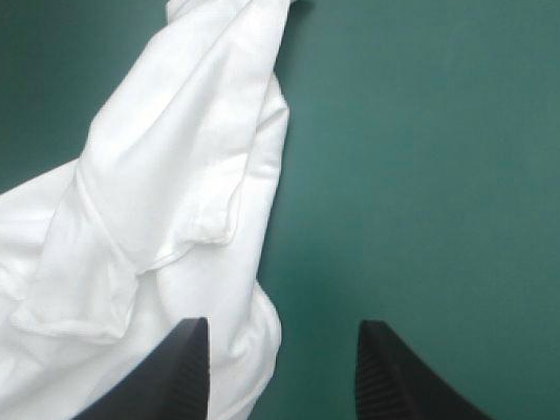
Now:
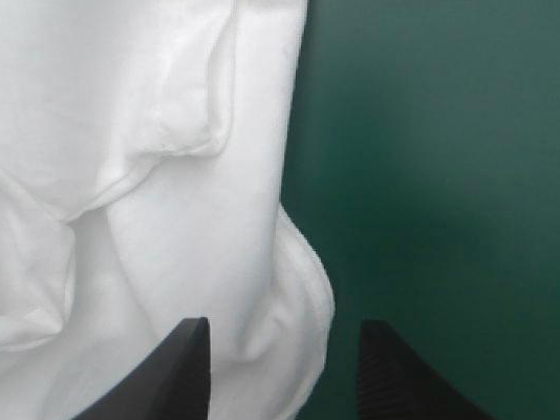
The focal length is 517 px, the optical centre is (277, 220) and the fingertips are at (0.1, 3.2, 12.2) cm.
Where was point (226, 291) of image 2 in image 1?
[222, 318]
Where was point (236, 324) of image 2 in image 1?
[226, 336]
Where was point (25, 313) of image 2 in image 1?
[104, 323]
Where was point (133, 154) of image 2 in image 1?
[180, 241]
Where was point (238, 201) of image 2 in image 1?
[235, 268]
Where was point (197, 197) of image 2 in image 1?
[212, 266]
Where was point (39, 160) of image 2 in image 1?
[134, 237]
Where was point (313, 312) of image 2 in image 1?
[269, 336]
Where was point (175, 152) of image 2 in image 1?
[205, 241]
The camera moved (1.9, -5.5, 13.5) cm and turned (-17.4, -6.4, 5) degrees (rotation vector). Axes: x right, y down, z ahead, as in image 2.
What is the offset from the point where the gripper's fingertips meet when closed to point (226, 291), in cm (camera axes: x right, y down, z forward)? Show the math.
In image 1: (222, 318)
Lens distortion: small
Without the rotation = (222, 318) rotated by (17.4, 6.4, -5) degrees = (282, 161)
Disparity in y = 161 - 291 = -130 px
Pixels from centre = 161 - 220 = -59 px
Depth = (focal length × move down - pixels from centre × move ahead) / disparity = (517 × (-5.5) - (-59) × 13.5) / (-130) = (-2843.5 - (-796.5)) / (-130) = -2047 / (-130) = 15.7 cm
Right of the camera = (x - centre x) × depth / focal length = (226 - 277) × 15.7 / 517 = -1.5 cm
Down from the camera = (y - centre y) × depth / focal length = (291 - 220) × 15.7 / 517 = 2.2 cm
From the fingertips = (right, down, depth) - fingertips = (-1.5, 2.2, 15.7) - (0.1, 3.2, 12.2) = (-1.6, -1.0, 3.5) cm
Would the fingertips close on that exact spot? no
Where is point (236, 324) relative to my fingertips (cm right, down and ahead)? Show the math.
In image 1: (226, 336)
Lens distortion: small
Without the rotation = (226, 336) rotated by (17.4, 6.4, -5) degrees = (288, 178)
Disparity in y = 178 - 324 = -146 px
Pixels from centre = 178 - 220 = -42 px
Depth = (focal length × move down - pixels from centre × move ahead) / disparity = (517 × (-5.5) - (-42) × 13.5) / (-146) = (-2843.5 - (-567)) / (-146) = -2276.5 / (-146) = 15.6 cm
Right of the camera = (x - centre x) × depth / focal length = (236 - 277) × 15.6 / 517 = -1.2 cm
Down from the camera = (y - centre y) × depth / focal length = (324 - 220) × 15.6 / 517 = 3.1 cm
From the fingertips = (right, down, depth) - fingertips = (-1.2, 3.1, 15.6) - (0.1, 3.2, 12.2) = (-1.3, -0.1, 3.4) cm
Would the fingertips close on that exact spot? no
